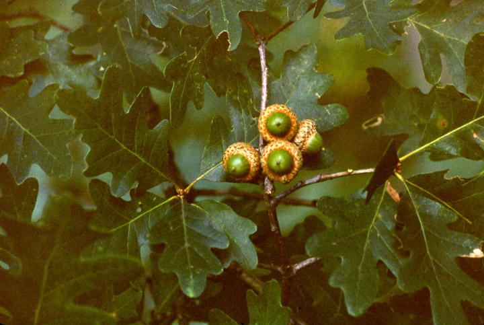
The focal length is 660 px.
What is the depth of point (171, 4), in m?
0.284
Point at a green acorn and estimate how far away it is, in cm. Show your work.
Position in the image: (281, 161)
Endpoints: (277, 140), (285, 183)
Apparent size = sqrt((285 - 277)**2 + (183 - 140)**2) = 44 px
Physical size ~ 1.8 cm
Depth = focal length * physical size / apparent size = 660 * 1.8 / 44 = 27.0 cm
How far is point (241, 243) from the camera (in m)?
0.264
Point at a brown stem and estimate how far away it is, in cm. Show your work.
Position in the image: (320, 179)
Endpoints: (274, 197), (374, 168)
Apparent size = sqrt((374 - 274)**2 + (197 - 168)**2) = 104 px
Physical size ~ 4.2 cm
Depth = focal length * physical size / apparent size = 660 * 4.2 / 104 = 26.7 cm
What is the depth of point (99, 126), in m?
0.258
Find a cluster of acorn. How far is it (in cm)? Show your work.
Position in the image: (276, 147)
Endpoints: (227, 173), (315, 124)
Apparent size = sqrt((315 - 227)**2 + (173 - 124)**2) = 101 px
Physical size ~ 4.1 cm
Depth = focal length * physical size / apparent size = 660 * 4.1 / 101 = 26.8 cm
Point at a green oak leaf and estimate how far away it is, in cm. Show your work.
Position in the image: (119, 134)
Endpoints: (82, 90), (156, 184)
Apparent size = sqrt((156 - 82)**2 + (184 - 90)**2) = 120 px
Physical size ~ 4.8 cm
Depth = focal length * physical size / apparent size = 660 * 4.8 / 120 = 26.4 cm
